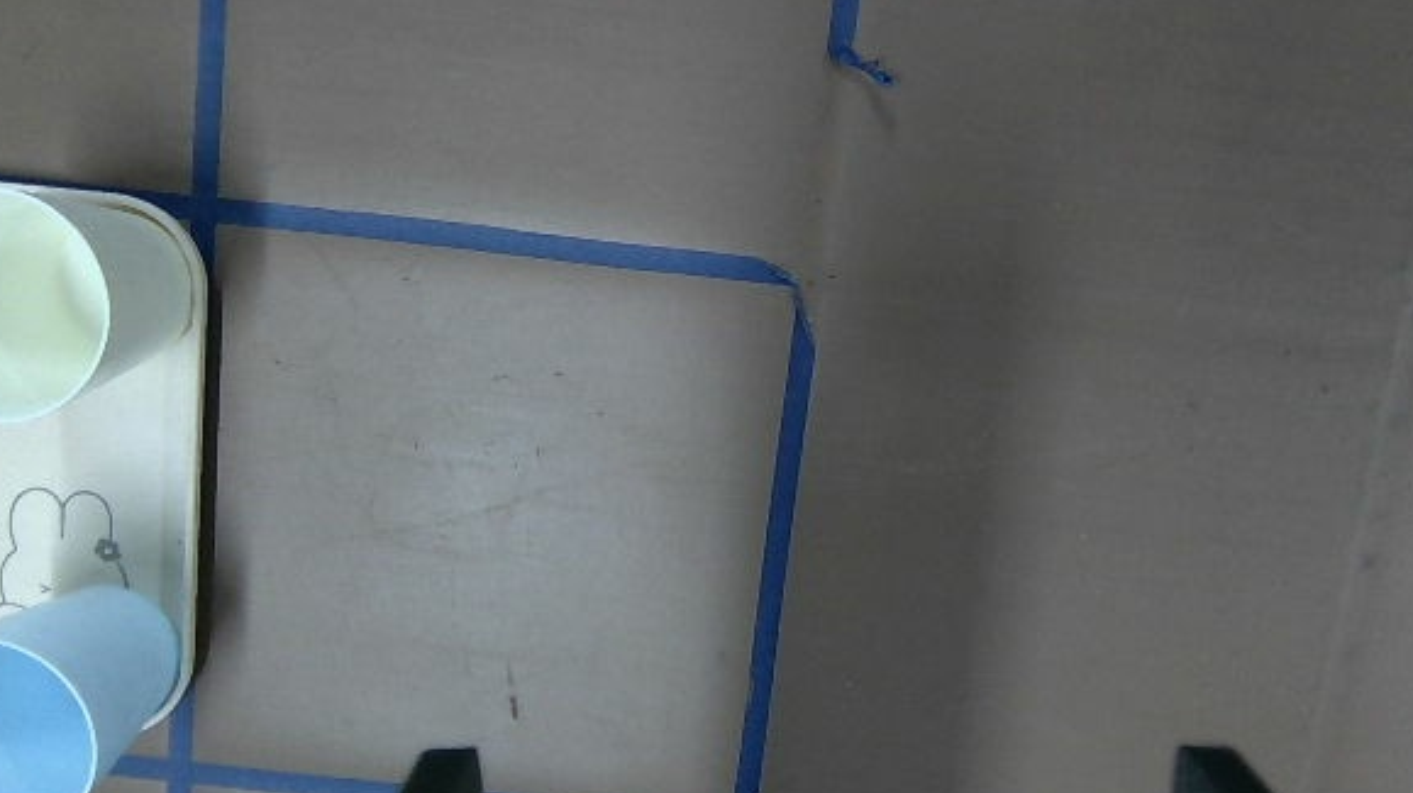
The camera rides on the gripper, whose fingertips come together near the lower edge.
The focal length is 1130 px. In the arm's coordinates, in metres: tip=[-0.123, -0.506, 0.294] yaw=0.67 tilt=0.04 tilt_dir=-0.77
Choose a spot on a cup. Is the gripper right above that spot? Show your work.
Cup: at (69, 674)
Spot straight below the gripper: (777, 397)
Gap right in the image ≈ -0.255 m
Gap up in the image ≈ -0.085 m
Image right, in the arm's axes = (cos(yaw), sin(yaw)) = (cos(0.67), sin(0.67)) = (0.784, 0.621)
Image up, in the arm's axes = (-sin(yaw), cos(yaw)) = (-0.621, 0.784)
Move = gap right × image right + gap up × image up = -0.255 × (0.784, 0.621) + (-0.085) × (-0.621, 0.784) = (-0.147, -0.225) m
New position = tip + move = (-0.123, -0.506) + (-0.147, -0.225) = (-0.270, -0.731) m
Length of the move = √((-0.147)² + (-0.225)²) = 0.269 m
Lined up (within 0.02 m)? 0.269 ≥ 0.02, so no
